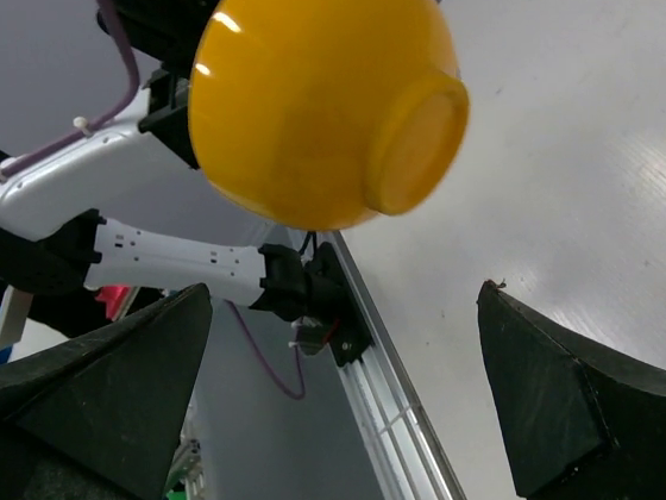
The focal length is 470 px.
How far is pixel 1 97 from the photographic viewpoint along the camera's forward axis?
663mm

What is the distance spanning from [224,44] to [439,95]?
0.224 feet

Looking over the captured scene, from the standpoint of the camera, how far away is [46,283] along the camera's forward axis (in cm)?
46.9

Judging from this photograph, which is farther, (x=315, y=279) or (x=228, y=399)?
(x=228, y=399)

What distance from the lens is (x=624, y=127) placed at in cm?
42.6

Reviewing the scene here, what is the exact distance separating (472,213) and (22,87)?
0.638m

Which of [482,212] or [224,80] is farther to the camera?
[482,212]

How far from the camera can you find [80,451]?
0.278 feet

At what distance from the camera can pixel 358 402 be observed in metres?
0.620

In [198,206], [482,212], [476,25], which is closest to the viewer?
[482,212]

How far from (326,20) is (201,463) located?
952mm

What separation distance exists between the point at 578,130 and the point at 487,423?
31.5 centimetres

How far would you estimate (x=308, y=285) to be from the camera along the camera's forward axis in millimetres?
649

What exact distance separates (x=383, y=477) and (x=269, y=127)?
0.524 meters

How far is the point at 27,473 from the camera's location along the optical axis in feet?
0.237

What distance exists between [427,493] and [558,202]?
1.112ft

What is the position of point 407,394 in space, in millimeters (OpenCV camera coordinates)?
(89, 173, 558)

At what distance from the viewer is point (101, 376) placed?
0.091 metres

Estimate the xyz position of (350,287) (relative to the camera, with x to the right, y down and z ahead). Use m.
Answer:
(0.026, 0.054, 0.679)

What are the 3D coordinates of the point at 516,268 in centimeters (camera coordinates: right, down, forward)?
(19.4, 1.9, 48.3)

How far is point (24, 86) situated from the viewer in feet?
2.174

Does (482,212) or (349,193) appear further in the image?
(482,212)

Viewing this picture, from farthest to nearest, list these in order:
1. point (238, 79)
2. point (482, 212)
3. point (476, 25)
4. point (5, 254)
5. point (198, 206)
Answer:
point (198, 206) → point (476, 25) → point (482, 212) → point (5, 254) → point (238, 79)
